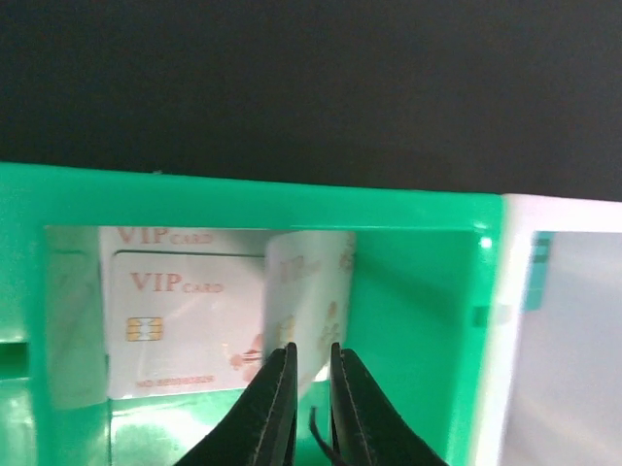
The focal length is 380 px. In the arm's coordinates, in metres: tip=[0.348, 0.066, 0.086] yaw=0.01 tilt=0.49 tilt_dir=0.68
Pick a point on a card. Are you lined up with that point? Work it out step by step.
Card: pixel (185, 332)
Going straight down, the gripper lands at: (259, 303)
Offset right in the picture: about -0.027 m
Offset up in the picture: about -0.008 m
Picture right, in the arm's axes = (cos(yaw), sin(yaw)) = (cos(0.01), sin(0.01)) = (1.000, 0.010)
Picture up, in the arm's axes = (-sin(yaw), cos(yaw)) = (-0.010, 1.000)
Move = offset right * picture right + offset up * picture up = -0.027 * (1.000, 0.010) + (-0.008) * (-0.010, 1.000) = (-0.027, -0.008) m
New position = tip + move = (0.348, 0.066) + (-0.027, -0.008) = (0.321, 0.058) m
Distance to move = sqrt((-0.027)^2 + (-0.008)^2) = 0.028 m
Lined up (within 0.02 m)? 0.028 >= 0.02, so no
